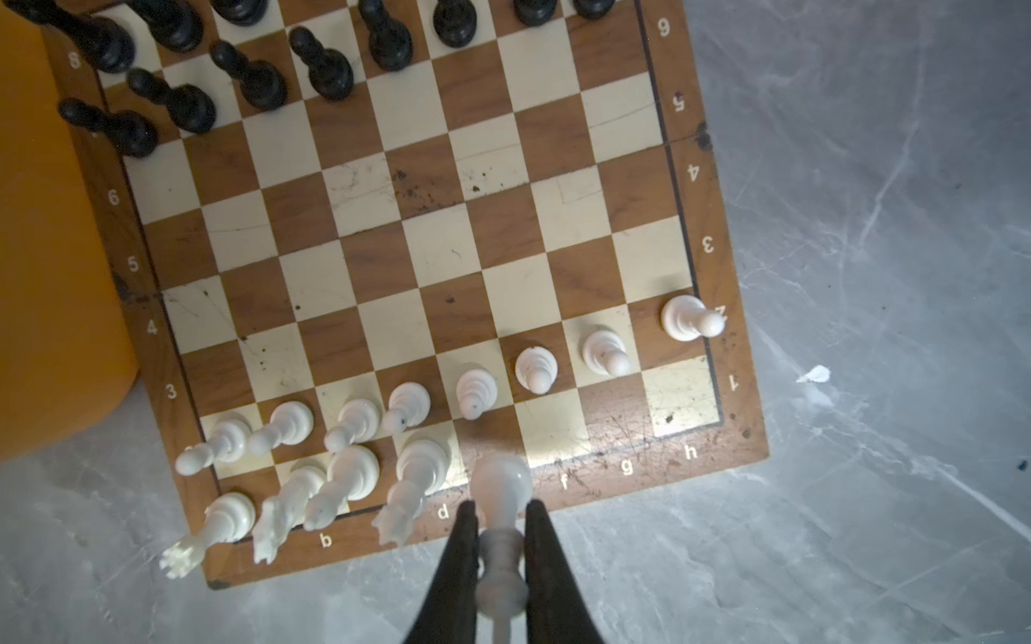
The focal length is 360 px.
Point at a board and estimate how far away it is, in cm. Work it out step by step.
Pixel: (360, 244)
Edge pixels: (120, 300), (715, 166)
Size in the image = √((715 − 120)² + (300 − 166)²) = 610 px
True size ≈ 23.9 cm
Depth = focal length × true size / size in the image = 360 × 23.9 / 610 = 14.1 cm
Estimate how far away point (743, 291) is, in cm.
15.3
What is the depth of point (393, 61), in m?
0.131
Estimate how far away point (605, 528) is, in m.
0.162
